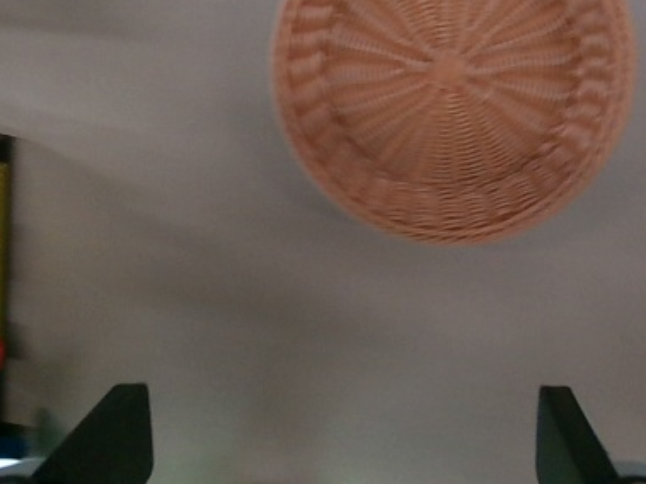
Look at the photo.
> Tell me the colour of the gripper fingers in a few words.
Black or very dark grey
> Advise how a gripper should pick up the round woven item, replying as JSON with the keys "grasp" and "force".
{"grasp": "pinch the rim with one finger inside and one outside", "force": "gentle, so the weave isn't crushed"}
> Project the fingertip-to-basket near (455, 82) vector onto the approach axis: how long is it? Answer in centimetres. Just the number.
43
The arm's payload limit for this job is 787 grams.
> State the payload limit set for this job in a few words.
787 grams
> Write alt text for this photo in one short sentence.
A round woven basket on a plain pale surface, seen from above between two dark gripper fingers.
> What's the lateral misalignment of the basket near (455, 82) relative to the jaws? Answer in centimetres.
right 6
